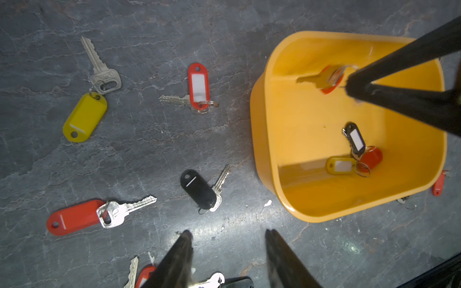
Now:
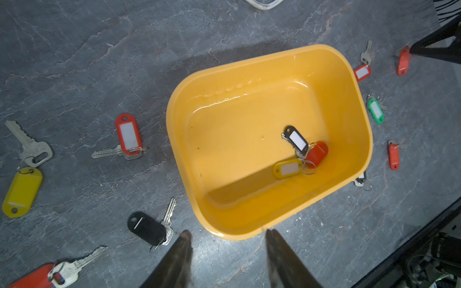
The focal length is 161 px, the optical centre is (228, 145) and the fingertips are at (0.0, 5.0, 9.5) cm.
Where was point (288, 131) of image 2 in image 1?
[349, 127]
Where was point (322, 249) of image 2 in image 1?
[354, 256]
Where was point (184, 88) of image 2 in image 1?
[287, 45]
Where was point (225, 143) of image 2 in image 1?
[288, 122]
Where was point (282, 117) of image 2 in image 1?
[346, 112]
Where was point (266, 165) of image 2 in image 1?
[321, 156]
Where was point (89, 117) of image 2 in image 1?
[163, 57]
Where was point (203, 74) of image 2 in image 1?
[307, 36]
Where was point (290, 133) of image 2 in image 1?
[351, 130]
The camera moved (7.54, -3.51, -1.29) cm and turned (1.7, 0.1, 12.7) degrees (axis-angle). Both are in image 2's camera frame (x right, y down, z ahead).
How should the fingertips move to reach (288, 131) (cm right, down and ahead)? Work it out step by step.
In image 1: (349, 127)
Lens distortion: small
Corrected for the turn = (349, 127) rotated by (-1.7, -0.1, -12.7) degrees = (342, 106)
Parallax in x = 342 − 288 = 54 px
Pixels from centre = 342 − 228 = 114 px
Depth = (focal length × move right − pixels from centre × move ahead) / parallax = (161 × 7.54 − 114 × (-1.29)) / 54 = (1213.94 − (-147.06)) / 54 = 1361 / 54 = 25.2 cm
Right of the camera = (x − centre x) × depth / focal length = (288 − 228) × 25.2 / 161 = 9.4 cm
Down from the camera = (y − centre y) × depth / focal length = (131 − 145) × 25.2 / 161 = -2.2 cm
From the fingertips = (right, down, depth) − fingertips = (9.4, -2.2, 25.2) − (0.0, 5.0, 9.5) = (9.4, -7.2, 15.7) cm
Is that point where the fingertips would close? no
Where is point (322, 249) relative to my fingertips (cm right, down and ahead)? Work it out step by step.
In image 1: (354, 256)
Lens distortion: small
Corrected for the turn = (354, 256) rotated by (-1.7, -0.1, -12.7) degrees = (378, 232)
Parallax in x = 378 − 322 = 56 px
Pixels from centre = 378 − 228 = 150 px
Depth = (focal length × move right − pixels from centre × move ahead) / parallax = (161 × 7.54 − 150 × (-1.29)) / 56 = (1213.94 − (-193.5)) / 56 = 1407.44 / 56 = 25.1 cm
Right of the camera ≈ 14.7 cm
Down from the camera ≈ 15.3 cm
From the fingertips = (right, down, depth) − fingertips = (14.7, 15.3, 25.1) − (0.0, 5.0, 9.5) = (14.7, 10.3, 15.6) cm
Is that point where the fingertips would close? no
